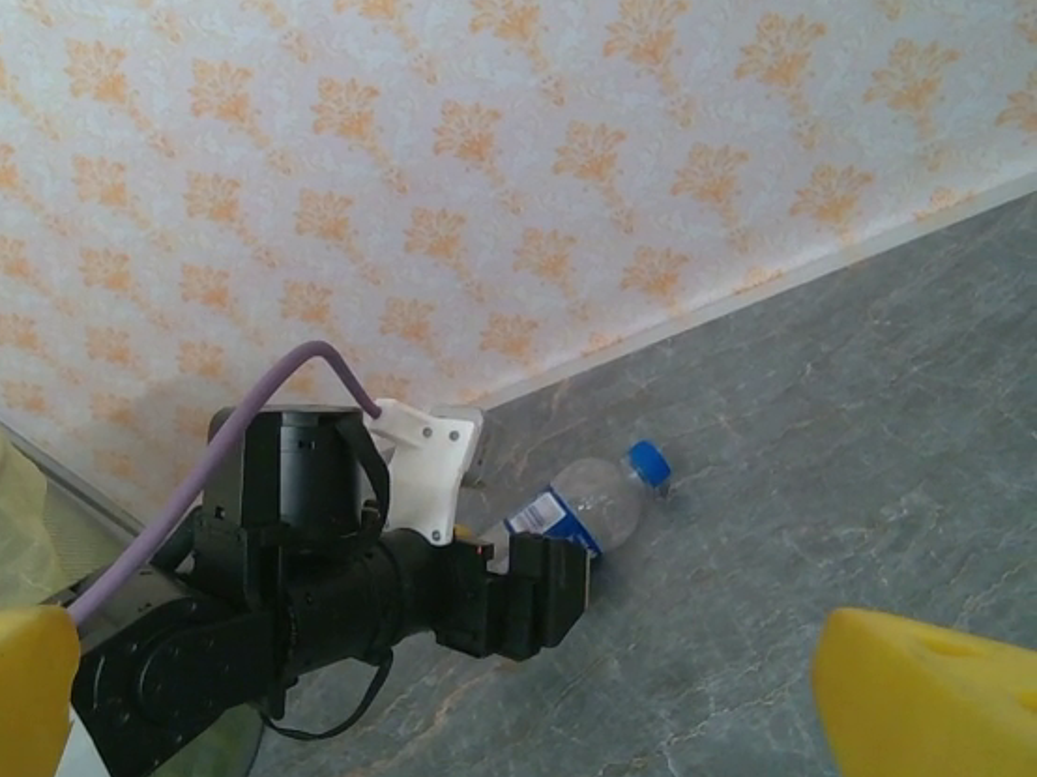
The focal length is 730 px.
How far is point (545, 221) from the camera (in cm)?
59.9
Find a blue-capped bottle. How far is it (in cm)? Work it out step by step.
Position in the image: (594, 504)
Opposite edges: (551, 481), (607, 551)
Apparent size = √((607 - 551)² + (551 - 481)²) = 90 px
Real size ≈ 5.7 cm
Depth = focal length × real size / apparent size = 730 × 5.7 / 90 = 46.2 cm
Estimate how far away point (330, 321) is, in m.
0.688
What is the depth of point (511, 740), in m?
0.445
